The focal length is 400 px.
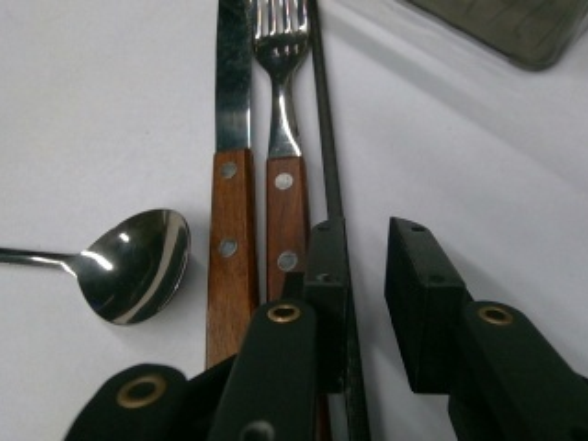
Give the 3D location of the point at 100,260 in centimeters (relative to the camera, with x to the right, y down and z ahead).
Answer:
(-5.9, 1.2, 12.6)

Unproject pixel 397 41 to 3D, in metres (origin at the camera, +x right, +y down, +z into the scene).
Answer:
(0.041, -0.071, 0.156)

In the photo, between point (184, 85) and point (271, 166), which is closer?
point (271, 166)

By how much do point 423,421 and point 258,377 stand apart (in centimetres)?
7.3

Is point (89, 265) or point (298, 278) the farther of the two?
point (89, 265)

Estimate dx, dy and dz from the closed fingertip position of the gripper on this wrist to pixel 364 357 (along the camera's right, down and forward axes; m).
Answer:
(0.003, 0.033, 0.003)

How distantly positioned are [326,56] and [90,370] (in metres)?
0.137

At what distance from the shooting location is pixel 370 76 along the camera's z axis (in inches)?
5.97

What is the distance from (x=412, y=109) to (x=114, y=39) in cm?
13.3

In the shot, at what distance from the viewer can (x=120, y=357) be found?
0.124 metres

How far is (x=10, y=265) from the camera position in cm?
14.4

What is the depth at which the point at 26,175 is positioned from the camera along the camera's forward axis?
159mm

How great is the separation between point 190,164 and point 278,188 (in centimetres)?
3.8

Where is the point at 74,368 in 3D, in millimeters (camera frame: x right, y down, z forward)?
(-66, 45, 125)

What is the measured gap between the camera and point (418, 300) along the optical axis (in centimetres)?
7.2

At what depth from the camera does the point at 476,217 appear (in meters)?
0.124

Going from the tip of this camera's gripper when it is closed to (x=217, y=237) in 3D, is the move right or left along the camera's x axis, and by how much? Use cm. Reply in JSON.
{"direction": "left", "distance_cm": 4.1}

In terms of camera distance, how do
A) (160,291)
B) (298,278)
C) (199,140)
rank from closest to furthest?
(298,278) < (160,291) < (199,140)

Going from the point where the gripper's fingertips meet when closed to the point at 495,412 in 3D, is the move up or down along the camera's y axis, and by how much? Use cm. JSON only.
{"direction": "down", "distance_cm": 1.9}

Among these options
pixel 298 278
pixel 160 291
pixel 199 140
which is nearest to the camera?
pixel 298 278

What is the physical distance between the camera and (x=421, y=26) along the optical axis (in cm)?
15.6

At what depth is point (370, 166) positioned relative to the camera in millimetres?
137

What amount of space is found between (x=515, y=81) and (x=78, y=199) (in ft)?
0.541

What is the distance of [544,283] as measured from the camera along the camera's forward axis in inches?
4.45

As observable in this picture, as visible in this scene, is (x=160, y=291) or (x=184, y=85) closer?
(x=160, y=291)

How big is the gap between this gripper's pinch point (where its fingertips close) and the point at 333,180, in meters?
0.032
